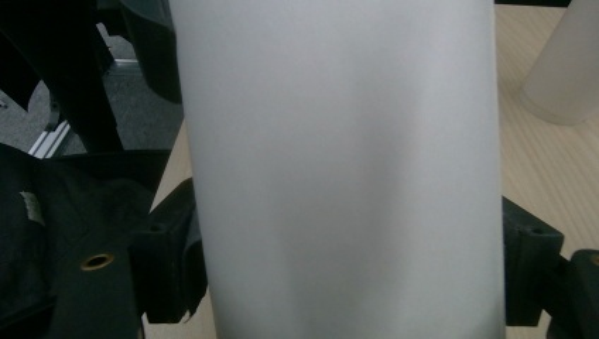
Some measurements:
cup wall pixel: (339,170)
